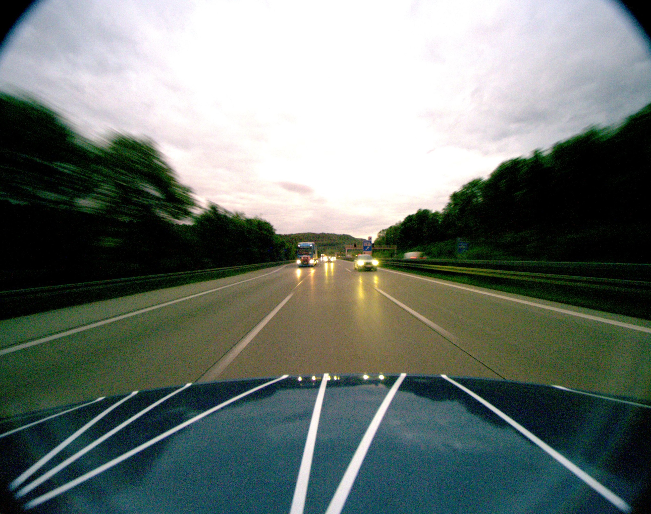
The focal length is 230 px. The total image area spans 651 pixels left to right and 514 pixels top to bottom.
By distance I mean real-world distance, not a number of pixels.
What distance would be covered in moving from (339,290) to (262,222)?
40549 millimetres

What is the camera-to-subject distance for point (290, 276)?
19159 mm

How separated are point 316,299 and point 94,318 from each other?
6737 millimetres

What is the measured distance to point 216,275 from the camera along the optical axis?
61.8 feet

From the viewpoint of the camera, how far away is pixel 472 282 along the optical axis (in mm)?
11401

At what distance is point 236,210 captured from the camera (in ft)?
126

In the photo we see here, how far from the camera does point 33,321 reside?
6642 millimetres

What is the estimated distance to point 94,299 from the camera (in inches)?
362

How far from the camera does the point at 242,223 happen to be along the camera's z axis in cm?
3291

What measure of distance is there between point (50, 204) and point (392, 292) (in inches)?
756

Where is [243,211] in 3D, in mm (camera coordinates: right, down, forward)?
(-14215, -8251, 38963)

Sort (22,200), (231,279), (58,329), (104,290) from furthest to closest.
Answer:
(231,279)
(22,200)
(104,290)
(58,329)

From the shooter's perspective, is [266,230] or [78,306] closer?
[78,306]

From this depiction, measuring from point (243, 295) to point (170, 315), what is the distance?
3642 millimetres

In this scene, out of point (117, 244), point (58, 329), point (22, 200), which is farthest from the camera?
point (117, 244)

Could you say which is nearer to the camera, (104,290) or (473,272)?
(104,290)

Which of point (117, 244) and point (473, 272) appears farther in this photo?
point (117, 244)

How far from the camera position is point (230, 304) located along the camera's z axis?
8228mm

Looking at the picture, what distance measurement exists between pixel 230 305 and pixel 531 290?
11.2 metres

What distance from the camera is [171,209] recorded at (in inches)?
814

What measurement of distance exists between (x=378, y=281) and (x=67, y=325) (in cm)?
1277

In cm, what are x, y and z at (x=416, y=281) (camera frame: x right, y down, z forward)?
(538, 132, 1377)

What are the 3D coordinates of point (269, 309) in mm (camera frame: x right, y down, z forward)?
(-1879, 1615, 7435)
